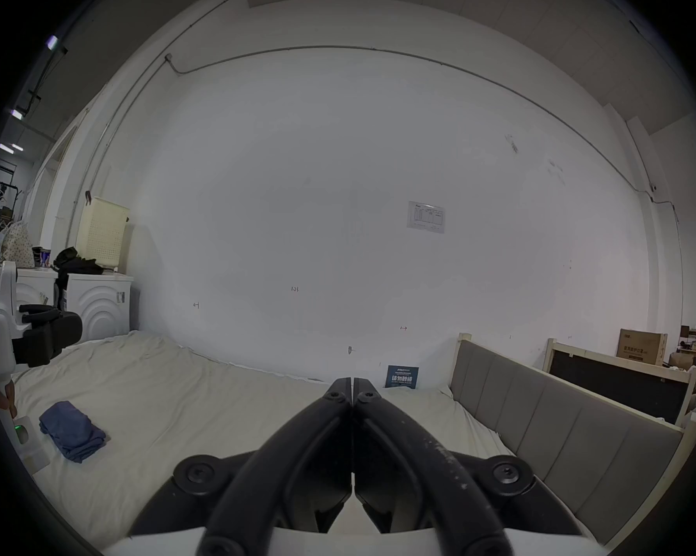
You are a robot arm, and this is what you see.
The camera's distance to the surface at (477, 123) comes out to 123 centimetres.
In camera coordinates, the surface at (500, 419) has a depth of 55 centimetres.
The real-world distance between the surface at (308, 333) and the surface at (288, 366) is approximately 23 centimetres.
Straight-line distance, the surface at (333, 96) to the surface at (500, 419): 202 centimetres.
